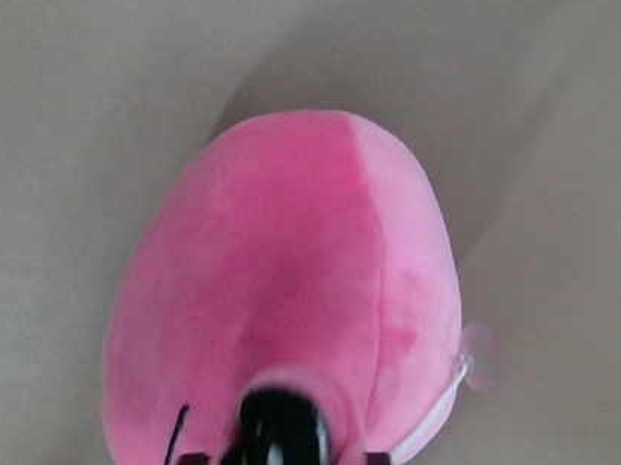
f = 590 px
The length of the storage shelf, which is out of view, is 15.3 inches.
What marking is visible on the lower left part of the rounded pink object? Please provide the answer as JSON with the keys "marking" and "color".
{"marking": "short thin line", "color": "black"}
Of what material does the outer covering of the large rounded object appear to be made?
It appears to be made of soft, short-pile plush fabric.
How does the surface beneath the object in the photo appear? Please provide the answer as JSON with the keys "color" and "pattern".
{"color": "greyish beige", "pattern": "plain"}
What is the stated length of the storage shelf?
15.3 inches
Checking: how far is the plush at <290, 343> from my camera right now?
181 mm
